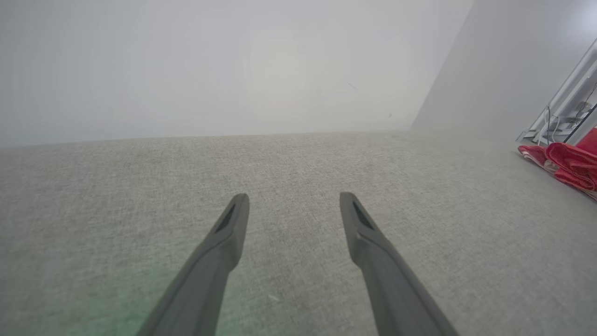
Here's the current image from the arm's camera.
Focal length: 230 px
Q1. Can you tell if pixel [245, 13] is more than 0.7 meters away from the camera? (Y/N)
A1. N.

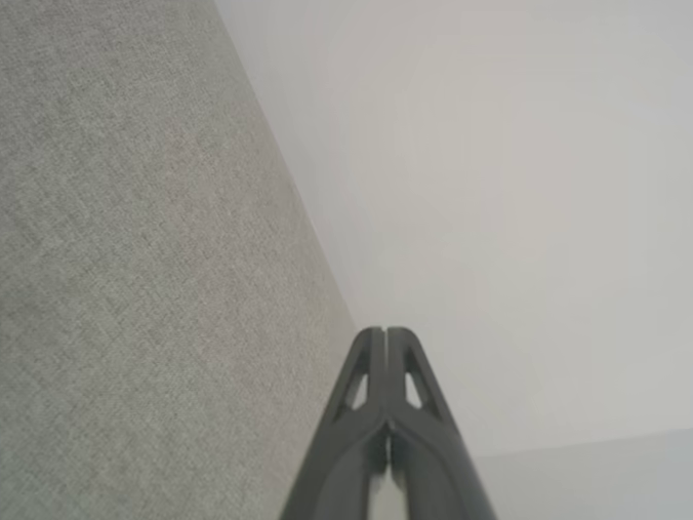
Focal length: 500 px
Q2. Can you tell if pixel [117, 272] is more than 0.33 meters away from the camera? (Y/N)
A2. N.

